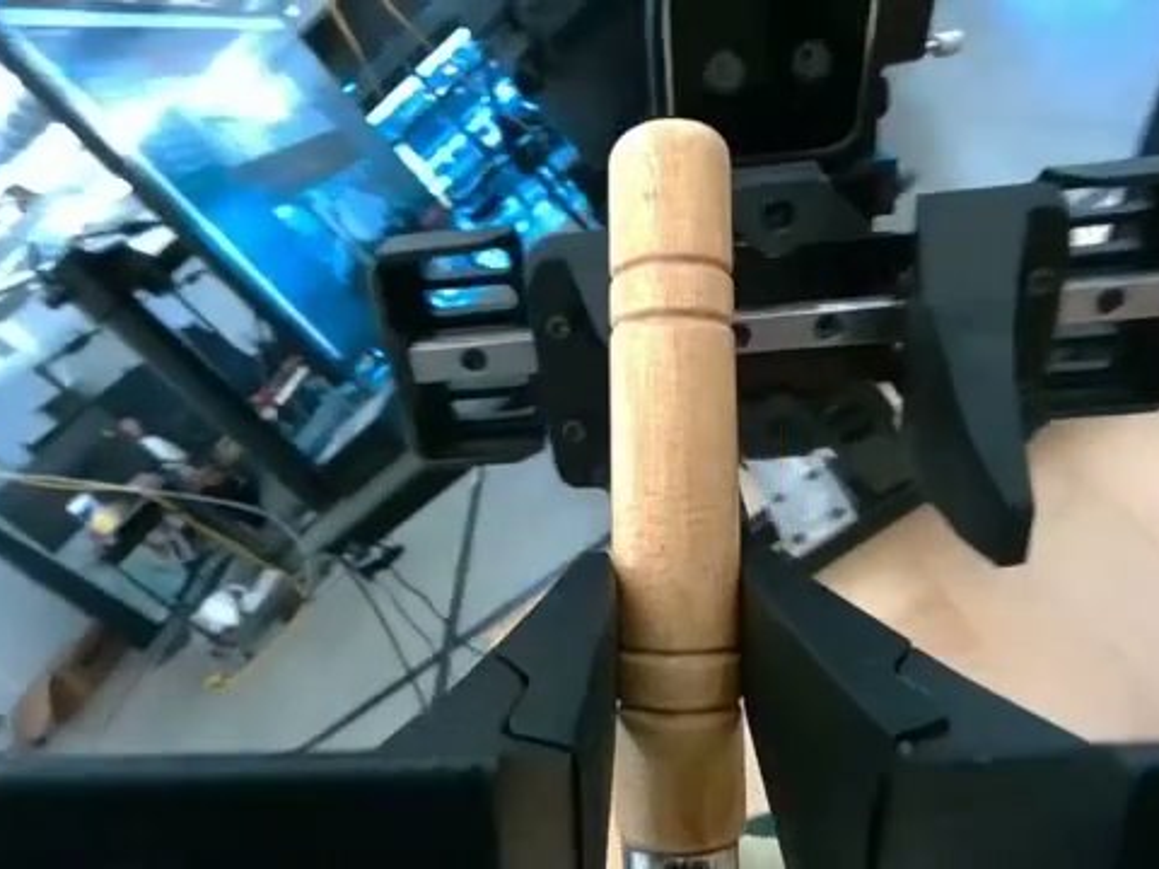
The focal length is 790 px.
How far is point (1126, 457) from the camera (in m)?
0.39
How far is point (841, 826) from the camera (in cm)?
6.7
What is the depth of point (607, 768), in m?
0.08
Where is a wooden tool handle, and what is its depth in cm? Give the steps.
Location: (670, 165)
Edges: (611, 488), (734, 486)
Size in the image = sqrt((734 - 611)**2 + (488 - 486)**2) = 123 px
Actual size ~ 1.6 cm
Distance = focal length * actual size / size in the image = 790 * 1.6 / 123 = 10.3 cm
